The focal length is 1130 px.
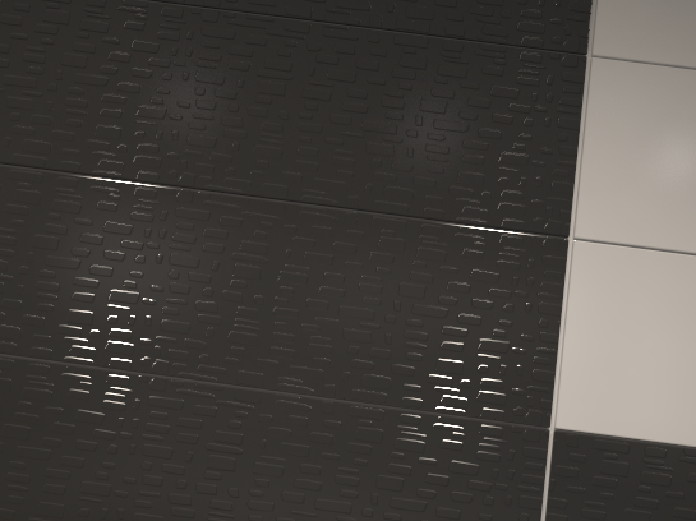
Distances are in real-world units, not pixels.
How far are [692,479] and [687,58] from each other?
24.5 inches

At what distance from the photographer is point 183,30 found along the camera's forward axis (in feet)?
5.57

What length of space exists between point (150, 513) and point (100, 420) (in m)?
0.15

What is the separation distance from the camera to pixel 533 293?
169 cm

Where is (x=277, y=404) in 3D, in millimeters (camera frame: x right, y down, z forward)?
(-102, 208, 1632)

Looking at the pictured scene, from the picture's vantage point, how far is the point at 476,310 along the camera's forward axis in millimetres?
1677

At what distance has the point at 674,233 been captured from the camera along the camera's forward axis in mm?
1719

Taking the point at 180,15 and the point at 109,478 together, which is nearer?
the point at 109,478

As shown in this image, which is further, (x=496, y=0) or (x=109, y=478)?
(x=496, y=0)

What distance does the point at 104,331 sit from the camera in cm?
162

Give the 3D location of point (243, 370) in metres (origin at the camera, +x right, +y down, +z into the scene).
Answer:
(-0.15, 0.16, 1.63)

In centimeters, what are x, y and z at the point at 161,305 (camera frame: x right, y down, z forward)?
(-27, 7, 164)

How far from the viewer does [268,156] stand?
168 cm

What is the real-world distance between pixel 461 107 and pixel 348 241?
0.87ft

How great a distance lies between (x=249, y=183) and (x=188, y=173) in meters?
0.09

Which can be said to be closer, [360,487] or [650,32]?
[360,487]

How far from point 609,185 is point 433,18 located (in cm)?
36

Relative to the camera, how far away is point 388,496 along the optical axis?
1.63 metres

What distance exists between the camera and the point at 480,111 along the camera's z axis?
172cm

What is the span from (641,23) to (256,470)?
2.89 ft

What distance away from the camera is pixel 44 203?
64.7 inches
